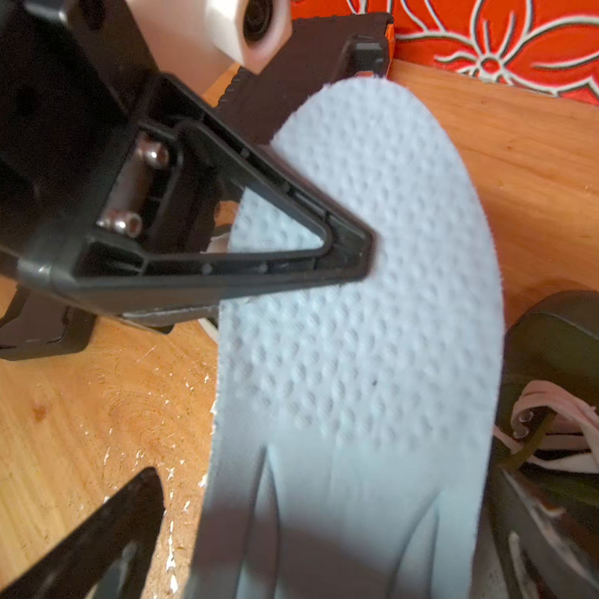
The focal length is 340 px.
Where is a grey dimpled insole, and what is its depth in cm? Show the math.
Position in the image: (359, 371)
Endpoints: (219, 331), (501, 366)
Size in pixels = √((501 − 219)² + (366 − 331)²) = 284 px
True size ≈ 7.5 cm
Depth = focal length × true size ÷ size in pixels = 340 × 7.5 ÷ 284 = 9.0 cm
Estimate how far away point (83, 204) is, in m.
0.09
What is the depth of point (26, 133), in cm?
7.7
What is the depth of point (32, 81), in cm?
7.7
